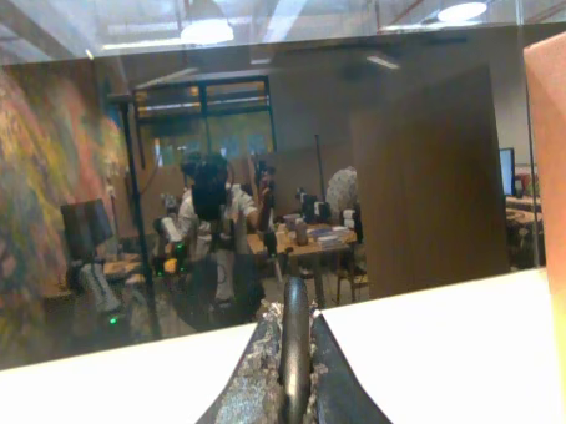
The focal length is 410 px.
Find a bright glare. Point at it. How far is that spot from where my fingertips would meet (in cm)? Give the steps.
Where the fingertips would meet: at (282, 346), depth: about 9.5 cm
Bright glare: at (465, 11), depth: about 75.9 cm
Forward = object depth - fingertip depth = 75.9 - 9.5 = 66.4 cm
Right of the fingertips: about 34.5 cm
Down from the fingertips: about -38.6 cm
Total distance = sqrt(forward^2 + right^2 + down^2) = sqrt(66.4^2 + 34.5^2 + (-38.6)^2) = 84.2 cm
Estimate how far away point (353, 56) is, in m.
0.726
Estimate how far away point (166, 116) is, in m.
0.677
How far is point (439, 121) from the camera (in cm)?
74.4
